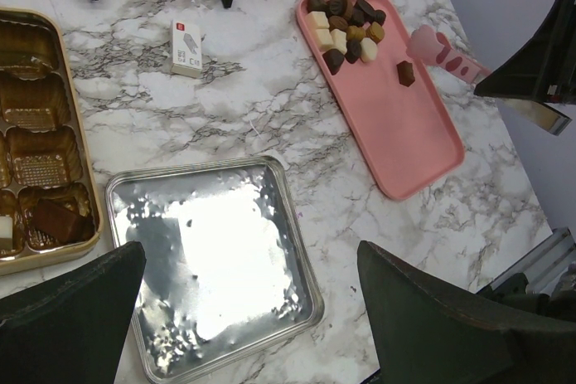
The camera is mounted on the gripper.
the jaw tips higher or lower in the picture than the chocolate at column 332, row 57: lower
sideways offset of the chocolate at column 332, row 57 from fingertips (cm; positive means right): 9.8
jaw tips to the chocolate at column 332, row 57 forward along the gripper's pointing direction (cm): 37.3
